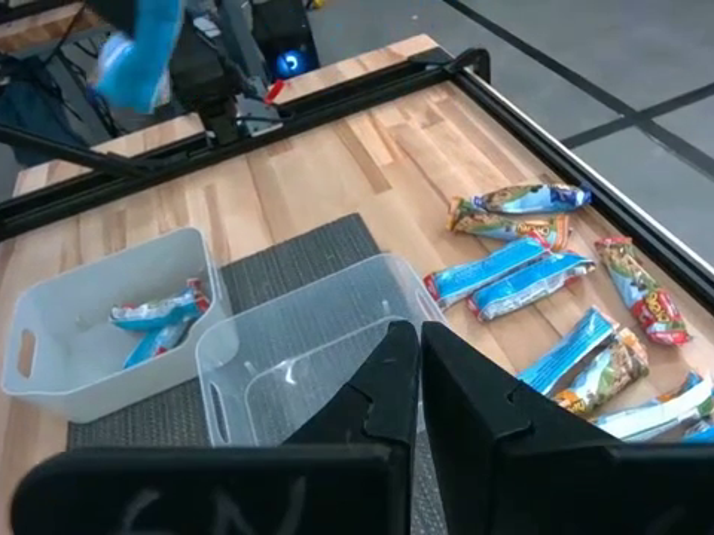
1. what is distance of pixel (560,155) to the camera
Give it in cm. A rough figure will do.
58 cm
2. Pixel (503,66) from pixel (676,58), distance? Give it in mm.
799 mm
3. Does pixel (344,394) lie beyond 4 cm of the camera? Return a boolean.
true
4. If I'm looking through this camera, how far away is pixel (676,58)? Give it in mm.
2199 mm
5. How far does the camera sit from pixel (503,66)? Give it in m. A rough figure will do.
2.45 m
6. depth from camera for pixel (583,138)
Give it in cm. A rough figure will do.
194 cm
